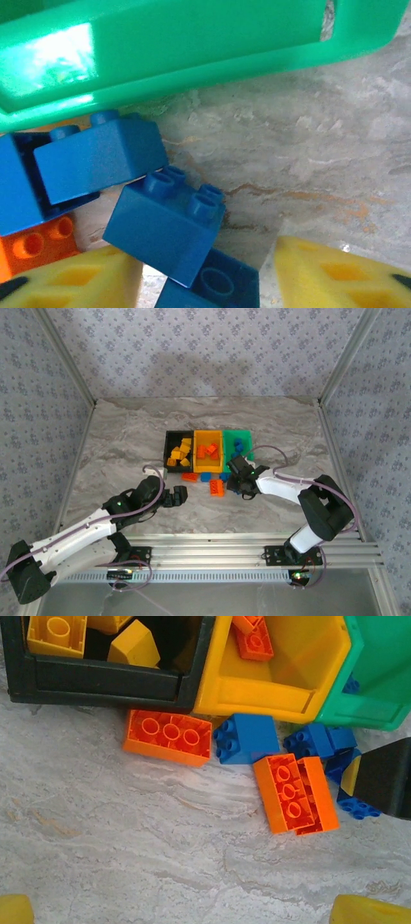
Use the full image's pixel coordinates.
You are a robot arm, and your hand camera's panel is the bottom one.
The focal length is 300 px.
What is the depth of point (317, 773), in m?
0.253
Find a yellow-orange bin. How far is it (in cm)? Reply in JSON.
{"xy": [264, 692], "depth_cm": 23.4}
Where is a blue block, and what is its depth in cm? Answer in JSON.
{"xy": [245, 737], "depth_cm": 23.2}
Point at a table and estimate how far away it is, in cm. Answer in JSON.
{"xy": [120, 845], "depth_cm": 20.7}
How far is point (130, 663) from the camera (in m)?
0.212
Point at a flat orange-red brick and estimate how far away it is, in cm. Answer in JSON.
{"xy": [167, 737], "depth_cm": 21.7}
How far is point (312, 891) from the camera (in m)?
0.260
